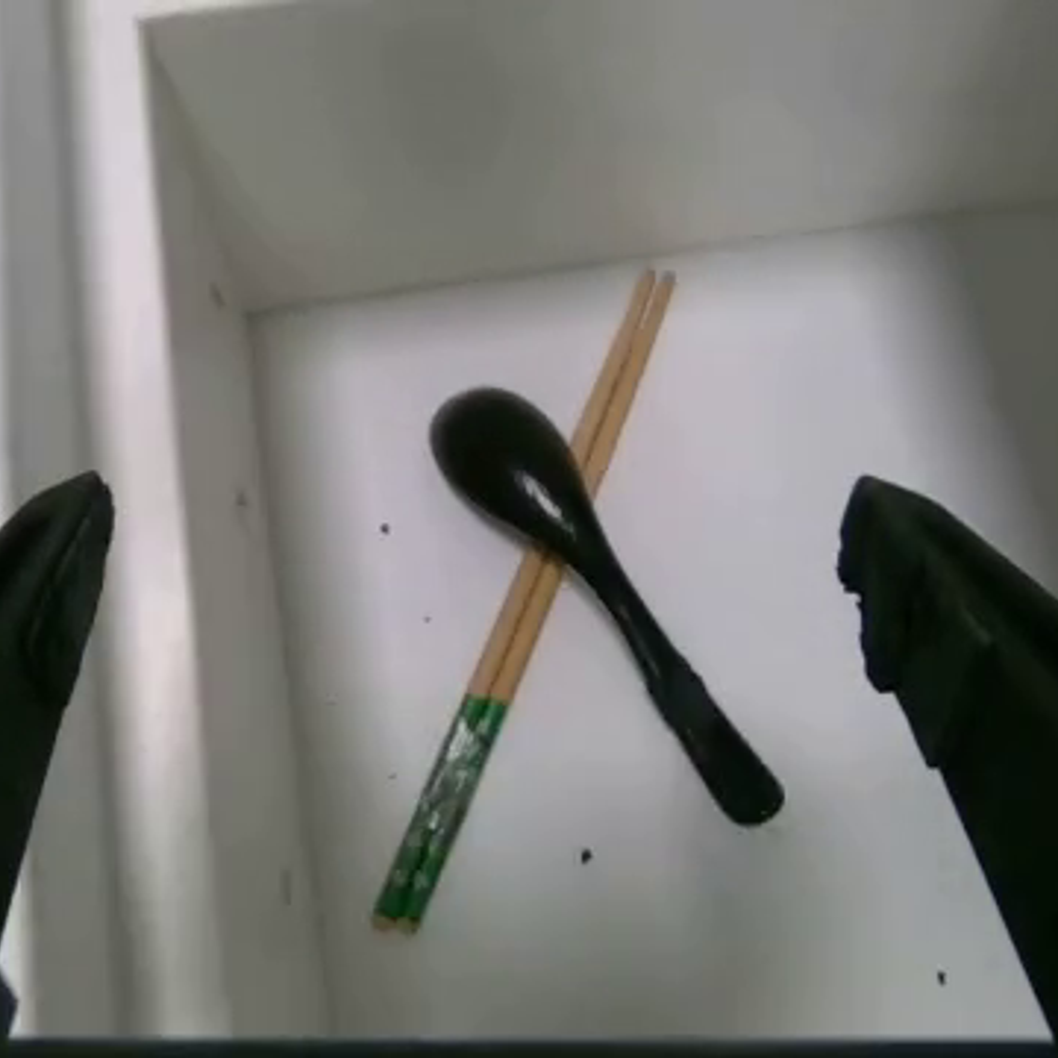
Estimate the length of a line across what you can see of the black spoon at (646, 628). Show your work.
Real size ≈ 14.6 cm
Edge pixels: (454, 397), (781, 790)
Apparent size = √((781 - 454)² + (790 - 397)²) = 511 px
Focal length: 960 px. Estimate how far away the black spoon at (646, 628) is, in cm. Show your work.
Distance = focal length · real size / apparent size = 960 · 14.6 / 511 = 27.4 cm
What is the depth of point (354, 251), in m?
0.303
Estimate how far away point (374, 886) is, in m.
0.278
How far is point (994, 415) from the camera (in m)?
0.278
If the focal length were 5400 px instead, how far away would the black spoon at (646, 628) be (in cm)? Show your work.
Distance = focal length · real size / apparent size = 5400 · 14.6 / 511 = 154.3 cm
